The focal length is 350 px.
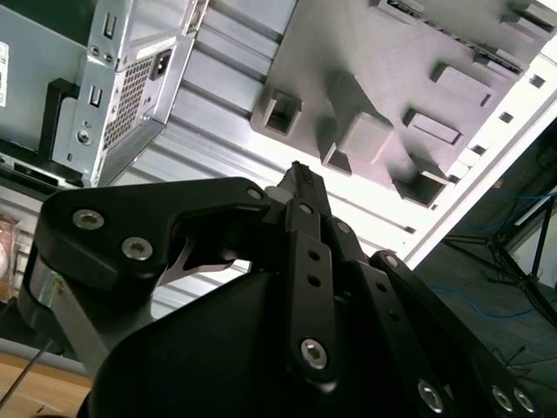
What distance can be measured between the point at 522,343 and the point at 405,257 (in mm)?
1862

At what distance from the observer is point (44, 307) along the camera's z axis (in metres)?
0.08

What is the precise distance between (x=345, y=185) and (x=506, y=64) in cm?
18.5

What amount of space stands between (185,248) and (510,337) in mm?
2166

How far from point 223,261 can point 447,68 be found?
29.6 centimetres

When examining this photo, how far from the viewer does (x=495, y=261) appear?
128.6cm

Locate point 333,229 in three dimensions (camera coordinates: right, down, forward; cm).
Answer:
(2.0, 0.8, 12.5)

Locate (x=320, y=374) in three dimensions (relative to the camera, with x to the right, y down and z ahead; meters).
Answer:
(0.008, 0.031, 0.063)

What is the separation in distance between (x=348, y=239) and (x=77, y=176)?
176 millimetres

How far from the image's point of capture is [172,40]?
245mm

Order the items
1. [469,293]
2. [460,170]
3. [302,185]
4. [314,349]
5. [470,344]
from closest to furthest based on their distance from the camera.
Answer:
[314,349] → [470,344] → [302,185] → [460,170] → [469,293]

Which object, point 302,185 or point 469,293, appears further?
point 469,293

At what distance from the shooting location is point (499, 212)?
133.7 centimetres

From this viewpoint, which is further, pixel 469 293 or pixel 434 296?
pixel 469 293

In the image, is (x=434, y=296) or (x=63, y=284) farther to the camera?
(x=434, y=296)

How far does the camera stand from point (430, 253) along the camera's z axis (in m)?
1.47

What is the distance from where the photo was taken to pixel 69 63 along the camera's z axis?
186mm

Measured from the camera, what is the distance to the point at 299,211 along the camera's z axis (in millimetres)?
120

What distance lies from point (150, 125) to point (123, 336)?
11.86 inches

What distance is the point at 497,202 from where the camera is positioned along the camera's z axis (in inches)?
51.86

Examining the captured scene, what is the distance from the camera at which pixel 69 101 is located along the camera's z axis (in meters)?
0.19

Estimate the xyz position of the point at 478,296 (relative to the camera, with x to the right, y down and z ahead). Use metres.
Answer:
(0.943, 0.424, 1.606)

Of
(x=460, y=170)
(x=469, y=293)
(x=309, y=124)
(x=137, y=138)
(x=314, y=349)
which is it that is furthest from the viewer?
(x=469, y=293)
